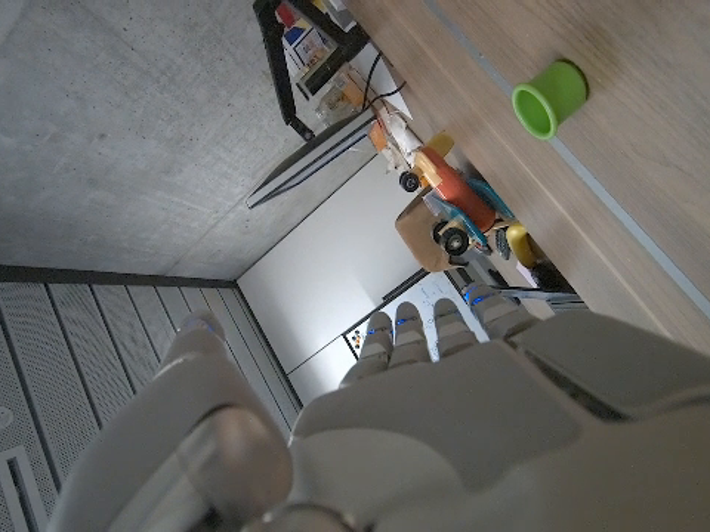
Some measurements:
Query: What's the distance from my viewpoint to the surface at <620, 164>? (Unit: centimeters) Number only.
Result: 30
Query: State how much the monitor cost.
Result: Can't tell from the photo.
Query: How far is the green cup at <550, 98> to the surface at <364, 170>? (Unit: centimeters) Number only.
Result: 239
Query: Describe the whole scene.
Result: A pale robot hand reaches into an indoor room that appears tilted on its side. A wooden table holds a green cup and a cluttered group of colourful items, including some with black wheels, near a monitor. Behind them are a bare grey concrete surface, a white wall and grey slatted panels.
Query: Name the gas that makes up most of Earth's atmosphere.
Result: Nitrogen.
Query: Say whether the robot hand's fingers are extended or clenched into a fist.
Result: Extended.
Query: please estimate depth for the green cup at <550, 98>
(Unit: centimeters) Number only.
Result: 28
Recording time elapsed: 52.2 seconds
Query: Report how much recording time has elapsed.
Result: The elapsed recording time is 52.2 seconds.
